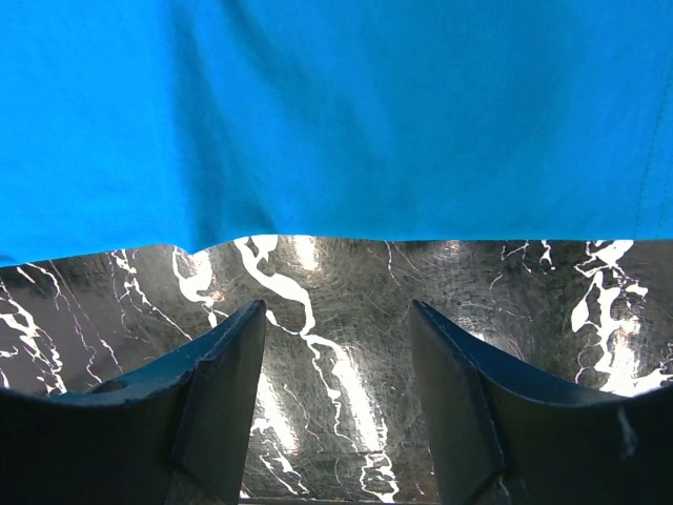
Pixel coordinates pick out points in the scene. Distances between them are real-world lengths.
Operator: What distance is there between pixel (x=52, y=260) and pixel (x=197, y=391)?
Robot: 0.179 m.
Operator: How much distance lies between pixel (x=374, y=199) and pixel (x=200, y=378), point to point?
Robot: 0.098 m.
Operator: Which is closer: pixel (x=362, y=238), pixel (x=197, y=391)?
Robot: Pixel (x=197, y=391).
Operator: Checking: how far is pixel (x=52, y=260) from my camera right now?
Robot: 0.209 m.
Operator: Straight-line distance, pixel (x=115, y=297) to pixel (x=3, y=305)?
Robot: 0.078 m.
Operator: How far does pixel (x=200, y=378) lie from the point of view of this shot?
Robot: 0.082 m.
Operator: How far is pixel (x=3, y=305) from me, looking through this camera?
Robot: 0.234 m.
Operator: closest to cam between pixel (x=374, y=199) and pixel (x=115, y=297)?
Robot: Pixel (x=374, y=199).
